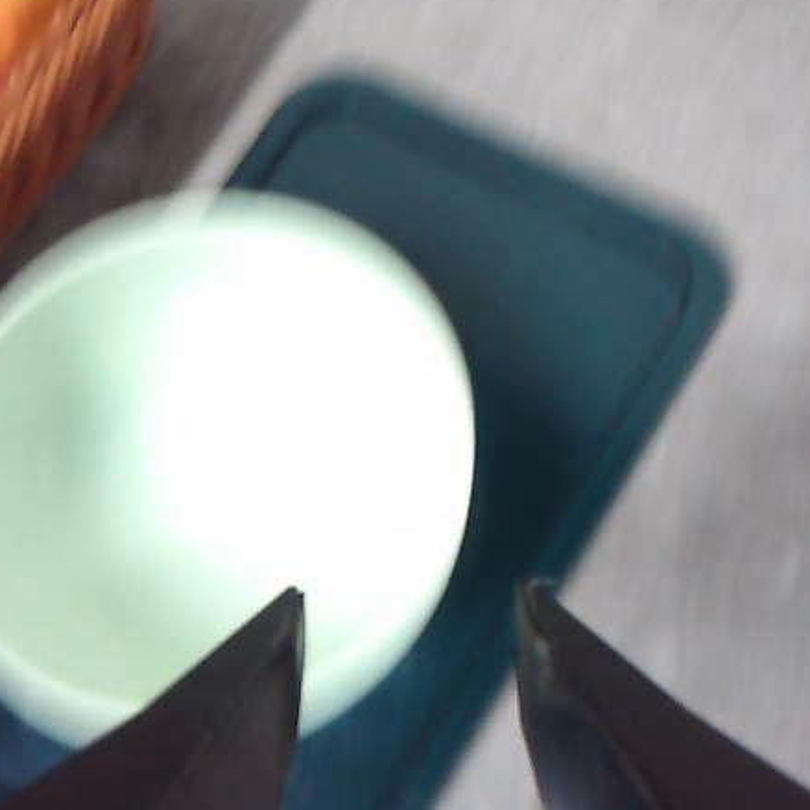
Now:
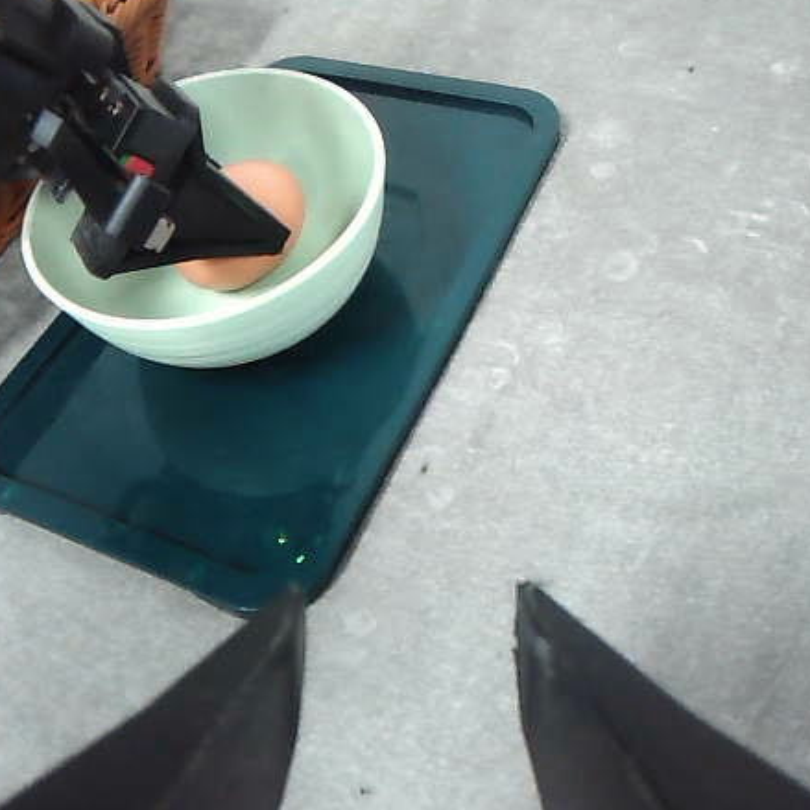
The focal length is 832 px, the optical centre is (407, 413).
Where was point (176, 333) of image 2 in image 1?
hidden
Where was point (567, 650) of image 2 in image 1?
on the gripper
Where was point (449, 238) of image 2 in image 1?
[538, 470]
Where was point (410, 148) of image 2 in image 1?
[505, 284]
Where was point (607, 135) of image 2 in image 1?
[788, 320]
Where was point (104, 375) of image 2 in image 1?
hidden
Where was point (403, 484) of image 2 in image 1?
out of view
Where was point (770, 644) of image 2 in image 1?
out of view
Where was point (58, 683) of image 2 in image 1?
out of view
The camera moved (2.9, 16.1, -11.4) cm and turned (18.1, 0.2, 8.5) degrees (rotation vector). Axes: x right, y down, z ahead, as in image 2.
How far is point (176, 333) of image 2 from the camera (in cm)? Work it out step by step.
In image 1: hidden, so can't triangulate
Depth by eye ≈ 26.5 cm
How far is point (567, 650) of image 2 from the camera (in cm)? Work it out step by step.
In image 1: it moves with the camera, so can't triangulate
Depth by eye ≈ 10.2 cm
